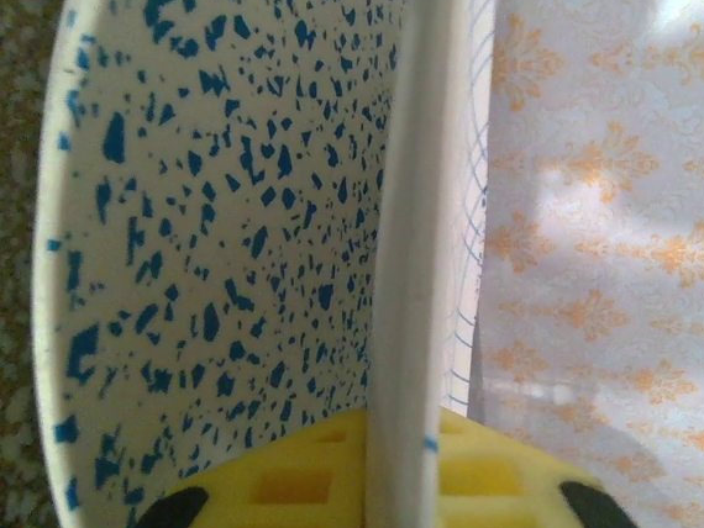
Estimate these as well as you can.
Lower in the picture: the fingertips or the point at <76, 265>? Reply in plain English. In the picture, the fingertips appear lower than the point at <76, 265>.
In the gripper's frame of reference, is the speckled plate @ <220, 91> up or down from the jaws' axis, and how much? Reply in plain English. You'd move 6.0 cm up.
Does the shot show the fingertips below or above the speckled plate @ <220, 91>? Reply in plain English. In the shot, the fingertips are below the speckled plate @ <220, 91>.
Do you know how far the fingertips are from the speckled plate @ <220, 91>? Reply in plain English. Roughly 7.1 cm.
